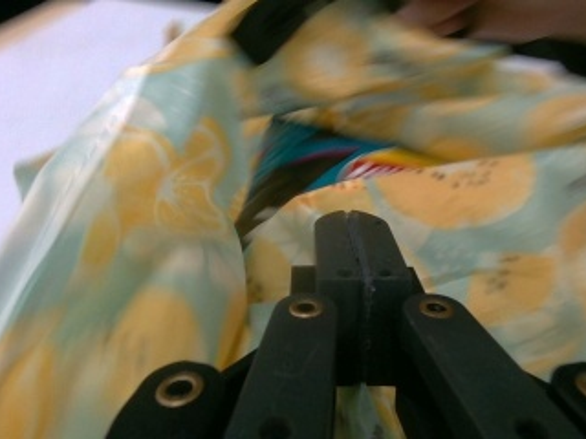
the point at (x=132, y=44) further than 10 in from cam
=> Yes
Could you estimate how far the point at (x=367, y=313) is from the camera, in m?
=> 0.077 m
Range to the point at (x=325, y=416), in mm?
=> 49 mm
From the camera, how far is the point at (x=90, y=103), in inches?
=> 13.0 in
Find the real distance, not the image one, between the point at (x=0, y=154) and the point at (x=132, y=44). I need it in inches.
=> 6.9 in
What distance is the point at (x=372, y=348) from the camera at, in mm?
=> 78 mm
